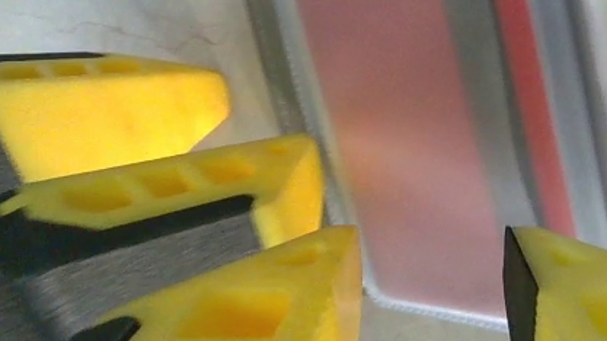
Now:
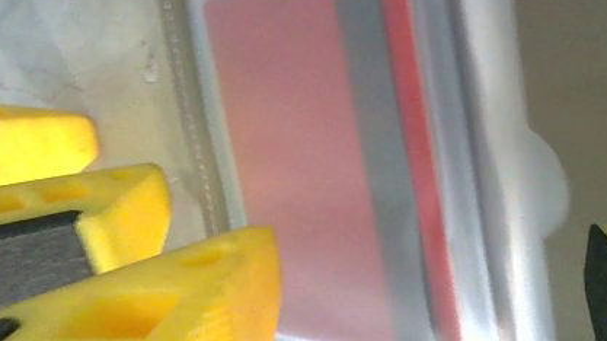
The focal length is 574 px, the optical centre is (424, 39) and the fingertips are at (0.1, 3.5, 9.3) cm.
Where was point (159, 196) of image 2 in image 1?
[318, 169]
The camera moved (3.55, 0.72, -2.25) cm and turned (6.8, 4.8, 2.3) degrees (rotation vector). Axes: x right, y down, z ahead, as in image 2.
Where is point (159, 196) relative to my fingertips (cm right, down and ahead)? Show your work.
In image 1: (318, 169)
Lens distortion: small
Corrected for the turn = (318, 169) rotated by (-6.8, -4.8, -2.3) degrees = (270, 252)
Disparity in x = 270 - 159 = 111 px
Pixels from centre = 270 - 424 = -154 px
Depth = (focal length * move right - pixels from centre * move ahead) / disparity = (574 * 3.55 - (-154) * (-2.25)) / 111 = (2037.7 - 346.5) / 111 = 1691.2 / 111 = 15.2 cm
Right of the camera = (x - centre x) * depth / focal length = (159 - 424) * 15.2 / 574 = -7.0 cm
Down from the camera = (y - centre y) * depth / focal length = (196 - 39) * 15.2 / 574 = 4.2 cm
Offset = (right, down, depth) - fingertips = (-7.0, 4.2, 15.2) - (0.1, 3.5, 9.3) = (-7.1, 0.7, 5.9) cm
Between the fingers? no
